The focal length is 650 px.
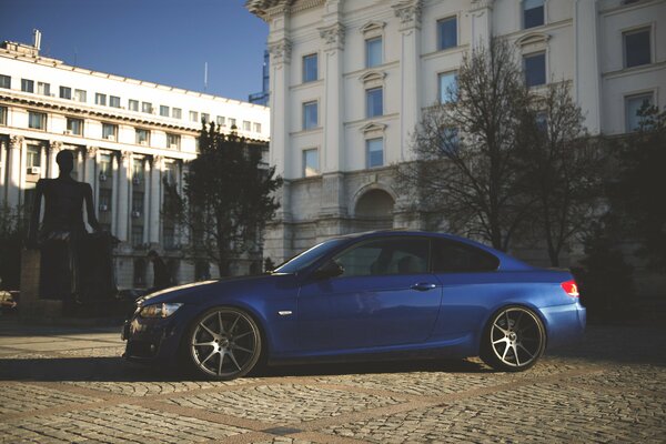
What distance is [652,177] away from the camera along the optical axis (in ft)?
63.2

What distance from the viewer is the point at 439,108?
99.3 feet

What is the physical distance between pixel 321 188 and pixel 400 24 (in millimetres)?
12023

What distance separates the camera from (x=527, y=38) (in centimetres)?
3744

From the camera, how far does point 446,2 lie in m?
41.2

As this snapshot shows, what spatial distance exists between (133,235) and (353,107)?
32.2 m

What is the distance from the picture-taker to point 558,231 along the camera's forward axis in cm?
2833

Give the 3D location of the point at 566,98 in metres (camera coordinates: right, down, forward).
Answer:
(9.68, -5.13, 27.08)

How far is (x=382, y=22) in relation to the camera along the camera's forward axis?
144 ft

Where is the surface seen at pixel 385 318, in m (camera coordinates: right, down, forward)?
(0.51, 0.92, 6.26)

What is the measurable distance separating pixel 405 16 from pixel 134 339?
1548 inches

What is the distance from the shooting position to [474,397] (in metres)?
5.22

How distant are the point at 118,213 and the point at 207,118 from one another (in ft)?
47.5

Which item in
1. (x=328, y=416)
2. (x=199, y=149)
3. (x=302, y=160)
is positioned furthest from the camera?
(x=302, y=160)

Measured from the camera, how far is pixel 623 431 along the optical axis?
13.3 ft

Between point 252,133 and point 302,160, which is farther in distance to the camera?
point 252,133

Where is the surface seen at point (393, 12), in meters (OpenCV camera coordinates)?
(4.02, -13.90, 43.41)

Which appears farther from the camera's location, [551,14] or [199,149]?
[551,14]

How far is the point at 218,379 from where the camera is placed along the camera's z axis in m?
5.92

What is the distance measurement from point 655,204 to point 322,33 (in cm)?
3116

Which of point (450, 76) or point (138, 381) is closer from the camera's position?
point (138, 381)

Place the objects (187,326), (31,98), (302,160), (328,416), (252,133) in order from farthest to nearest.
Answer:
(252,133)
(31,98)
(302,160)
(187,326)
(328,416)

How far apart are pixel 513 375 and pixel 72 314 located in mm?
10666
